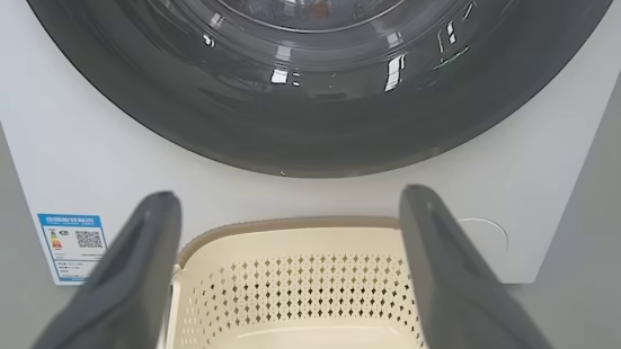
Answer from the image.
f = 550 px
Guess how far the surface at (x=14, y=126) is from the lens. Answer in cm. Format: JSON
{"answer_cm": 49.6}
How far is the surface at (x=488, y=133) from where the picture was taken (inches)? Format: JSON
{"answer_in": 20.6}
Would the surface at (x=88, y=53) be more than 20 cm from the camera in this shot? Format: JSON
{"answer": true}
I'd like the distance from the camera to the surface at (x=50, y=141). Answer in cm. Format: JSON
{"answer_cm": 50.8}
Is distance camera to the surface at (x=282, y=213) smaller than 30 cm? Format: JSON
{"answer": false}
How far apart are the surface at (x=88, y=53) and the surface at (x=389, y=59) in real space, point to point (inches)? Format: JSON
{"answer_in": 9.9}
